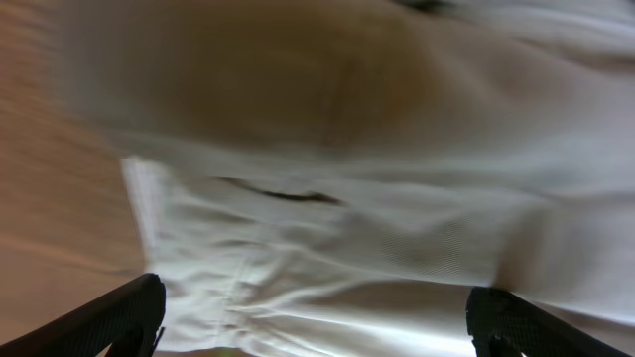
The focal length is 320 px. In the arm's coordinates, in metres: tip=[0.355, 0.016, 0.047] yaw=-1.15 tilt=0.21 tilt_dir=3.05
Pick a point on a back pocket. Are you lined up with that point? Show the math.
Back pocket: pixel (288, 194)
Spot straight below the gripper: (329, 188)
Gap right in the image ≈ -0.017 m
Gap up in the image ≈ -0.007 m
Image right, in the arm's axes = (cos(yaw), sin(yaw)) = (cos(-1.15), sin(-1.15)) = (0.408, -0.913)
Image up, in the arm's axes = (-sin(yaw), cos(yaw)) = (0.913, 0.408)
Move = gap right × image right + gap up × image up = -0.017 × (0.408, -0.913) + (-0.007) × (0.913, 0.408) = (-0.013, 0.013) m
Goal = tip + move = (0.355, 0.016) + (-0.013, 0.013) = (0.342, 0.029) m
Distance to move = √((-0.013)² + 0.013²) = 0.018 m
Lined up (within 0.02 m)? 0.018 < 0.02, so yes
